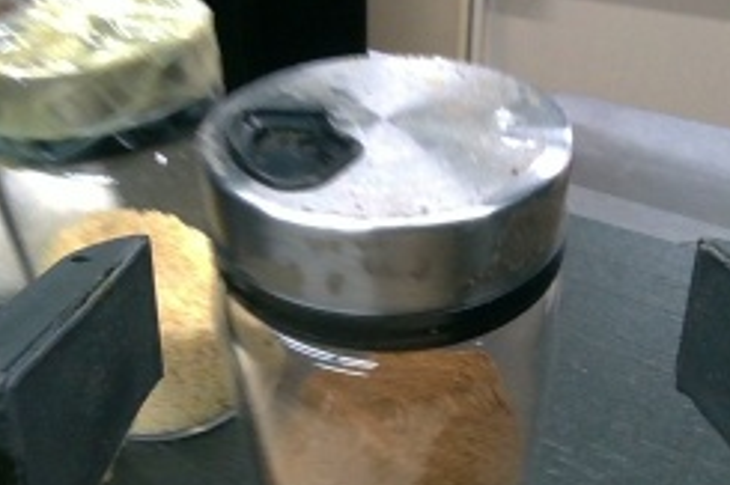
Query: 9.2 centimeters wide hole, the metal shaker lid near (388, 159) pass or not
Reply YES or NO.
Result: YES.
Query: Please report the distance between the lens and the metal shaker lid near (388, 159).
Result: 3.4 inches.
